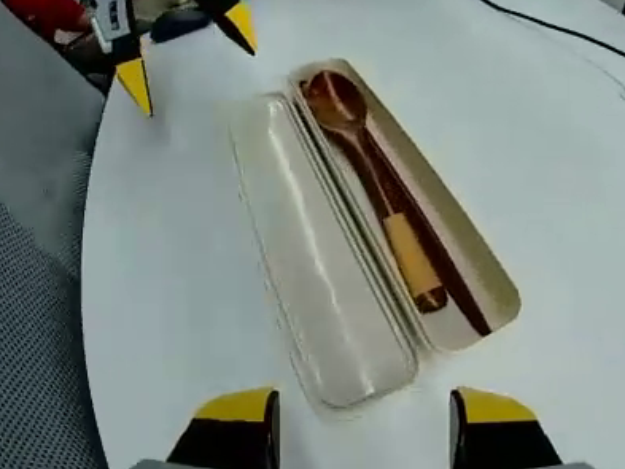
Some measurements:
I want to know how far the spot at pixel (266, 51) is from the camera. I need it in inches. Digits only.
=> 12.7
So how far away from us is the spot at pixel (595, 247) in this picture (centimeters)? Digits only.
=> 16.2
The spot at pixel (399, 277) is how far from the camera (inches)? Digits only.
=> 6.6
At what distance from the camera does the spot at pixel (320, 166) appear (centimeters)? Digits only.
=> 22.0
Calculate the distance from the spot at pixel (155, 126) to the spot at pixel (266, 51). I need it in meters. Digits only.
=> 0.142
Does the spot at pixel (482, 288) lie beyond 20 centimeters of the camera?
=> no
